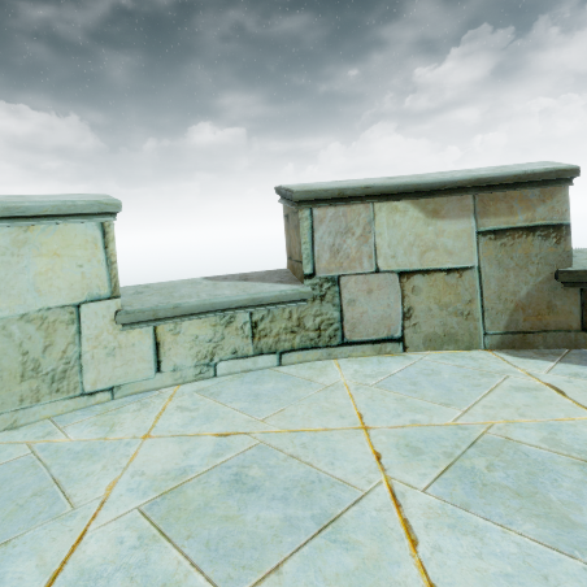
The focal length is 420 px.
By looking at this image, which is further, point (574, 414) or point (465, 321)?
point (465, 321)

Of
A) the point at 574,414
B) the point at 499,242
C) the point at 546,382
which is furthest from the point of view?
the point at 499,242

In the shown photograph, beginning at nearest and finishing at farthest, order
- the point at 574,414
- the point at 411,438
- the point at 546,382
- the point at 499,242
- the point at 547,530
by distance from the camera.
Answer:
1. the point at 547,530
2. the point at 411,438
3. the point at 574,414
4. the point at 546,382
5. the point at 499,242

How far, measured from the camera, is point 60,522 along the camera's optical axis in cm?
174

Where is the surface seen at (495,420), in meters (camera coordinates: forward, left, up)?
(2.49, -1.08, -0.67)

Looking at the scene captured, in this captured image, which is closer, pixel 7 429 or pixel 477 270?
pixel 7 429

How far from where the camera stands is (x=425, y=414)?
2.58 metres

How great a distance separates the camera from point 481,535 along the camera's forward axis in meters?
1.65

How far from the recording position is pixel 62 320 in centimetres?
269

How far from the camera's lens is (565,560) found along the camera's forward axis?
1.55m

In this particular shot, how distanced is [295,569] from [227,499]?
1.51 feet

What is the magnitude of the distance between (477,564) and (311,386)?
5.35 ft

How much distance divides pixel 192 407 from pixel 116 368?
0.67 m

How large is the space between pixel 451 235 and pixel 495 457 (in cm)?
192

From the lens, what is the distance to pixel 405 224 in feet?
11.6

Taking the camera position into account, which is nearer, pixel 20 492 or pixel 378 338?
pixel 20 492

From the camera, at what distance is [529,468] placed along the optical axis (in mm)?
2046

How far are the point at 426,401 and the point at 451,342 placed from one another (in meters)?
1.12

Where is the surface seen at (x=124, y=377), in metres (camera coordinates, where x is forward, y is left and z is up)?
(3.01, 1.25, -0.60)

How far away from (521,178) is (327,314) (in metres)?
1.85

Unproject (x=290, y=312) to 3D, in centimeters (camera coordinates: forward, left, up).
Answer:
(350, 4, -14)

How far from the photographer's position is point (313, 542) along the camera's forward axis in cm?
163

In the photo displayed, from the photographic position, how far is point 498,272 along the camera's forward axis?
3.57 meters
